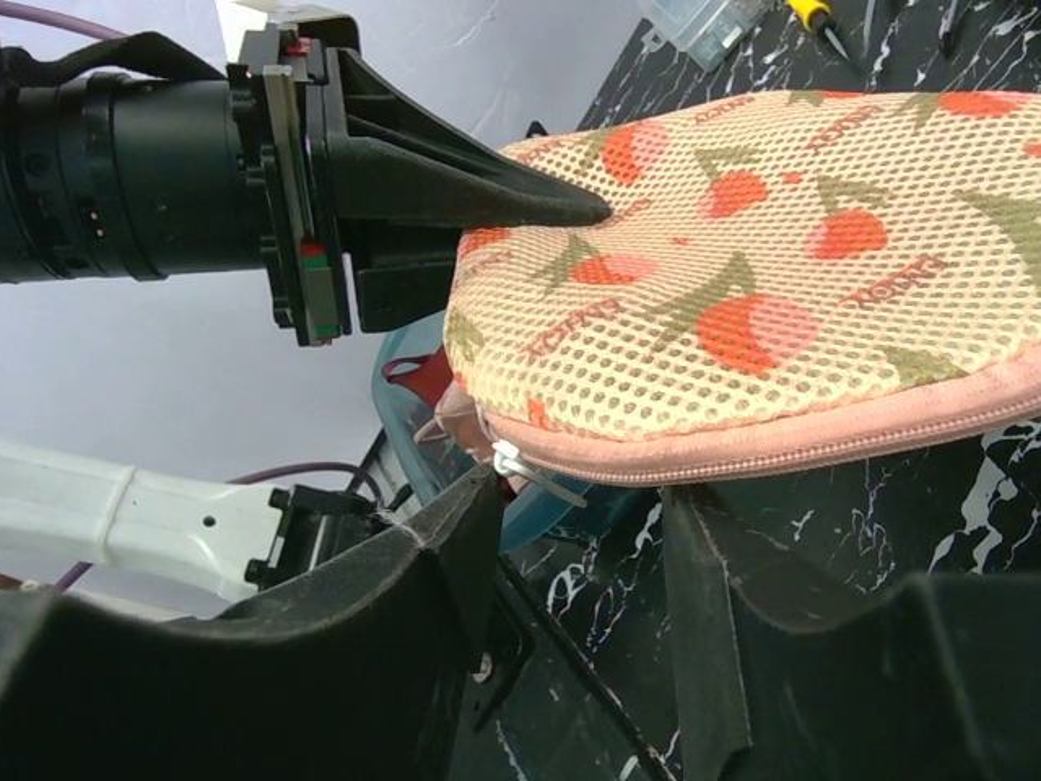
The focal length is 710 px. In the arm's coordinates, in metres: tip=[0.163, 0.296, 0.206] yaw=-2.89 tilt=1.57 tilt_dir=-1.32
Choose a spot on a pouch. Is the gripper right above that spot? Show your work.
Pouch: pixel (879, 267)
Spot straight below the gripper: (577, 481)
Gap right in the image ≈ 0.068 m
Gap up in the image ≈ 0.024 m
Image right, in the arm's axes = (cos(yaw), sin(yaw)) = (cos(-2.89), sin(-2.89)) = (-0.969, -0.249)
Image up, in the arm's axes = (-sin(yaw), cos(yaw)) = (0.249, -0.969)
Move = gap right × image right + gap up × image up = 0.068 × (-0.969, -0.249) + 0.024 × (0.249, -0.969) = (-0.060, -0.040) m
New position = tip + move = (0.163, 0.296) + (-0.060, -0.040) = (0.103, 0.256) m
Length of the move = √((-0.060)² + (-0.040)²) = 0.072 m
Lined up (within 0.02 m)? 0.072 ≥ 0.02, so no
